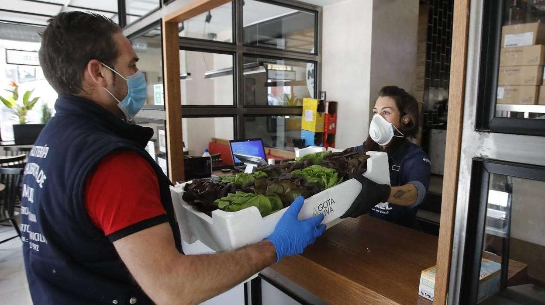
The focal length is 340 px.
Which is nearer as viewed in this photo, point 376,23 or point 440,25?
point 376,23

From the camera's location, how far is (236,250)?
933mm

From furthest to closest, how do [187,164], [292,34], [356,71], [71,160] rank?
[292,34], [356,71], [187,164], [71,160]

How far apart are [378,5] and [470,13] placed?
337 cm

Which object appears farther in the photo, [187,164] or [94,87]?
[187,164]

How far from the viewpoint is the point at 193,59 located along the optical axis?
593 centimetres

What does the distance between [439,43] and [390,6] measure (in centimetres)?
191

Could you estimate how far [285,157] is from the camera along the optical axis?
4.18m

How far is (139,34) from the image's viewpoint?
3.24 metres

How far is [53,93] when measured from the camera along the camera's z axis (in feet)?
20.1

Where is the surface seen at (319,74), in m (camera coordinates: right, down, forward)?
(0.62, -1.02, 4.43)

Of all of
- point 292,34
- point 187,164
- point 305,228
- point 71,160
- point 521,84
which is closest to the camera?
point 521,84

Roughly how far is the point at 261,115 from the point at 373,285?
125 inches

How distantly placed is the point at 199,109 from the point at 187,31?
2782mm

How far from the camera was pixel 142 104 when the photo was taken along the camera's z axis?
1.37 metres

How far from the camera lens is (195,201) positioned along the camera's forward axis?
43.6 inches

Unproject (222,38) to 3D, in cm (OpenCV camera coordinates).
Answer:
(-81, -184, 543)

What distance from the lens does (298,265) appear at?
1263 millimetres

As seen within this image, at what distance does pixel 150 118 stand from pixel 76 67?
6.79 feet

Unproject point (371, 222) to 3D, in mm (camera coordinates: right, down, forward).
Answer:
(476, 335, 1623)

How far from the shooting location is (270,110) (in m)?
4.16

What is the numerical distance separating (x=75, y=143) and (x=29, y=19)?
6.00 metres

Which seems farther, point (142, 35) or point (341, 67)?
point (341, 67)
